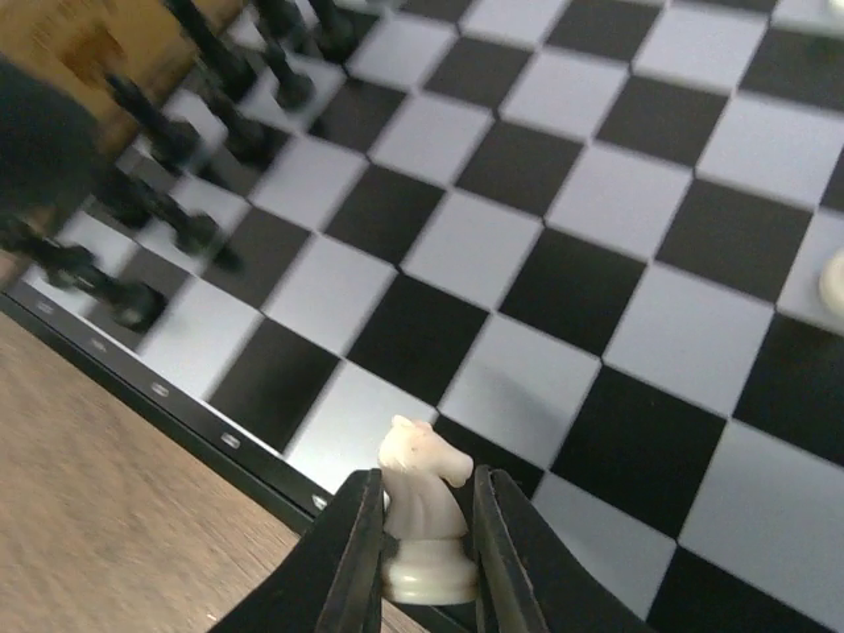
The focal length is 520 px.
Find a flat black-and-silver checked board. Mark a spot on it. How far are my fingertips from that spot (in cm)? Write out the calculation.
Where the fingertips would meet: at (428, 502), depth ≈ 9.5 cm
Flat black-and-silver checked board: at (620, 198), depth ≈ 14.9 cm
Forward = object depth − fingertip depth = 14.9 − 9.5 = 5.4 cm
Right of the fingertips ≈ 5.7 cm
Down from the fingertips ≈ -6.9 cm
Total distance = √(forward² + right² + down²) = √(5.4² + 5.7² + (-6.9)²) = 10.5 cm
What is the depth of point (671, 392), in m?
0.13
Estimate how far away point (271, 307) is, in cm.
16.2
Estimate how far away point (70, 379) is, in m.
0.19
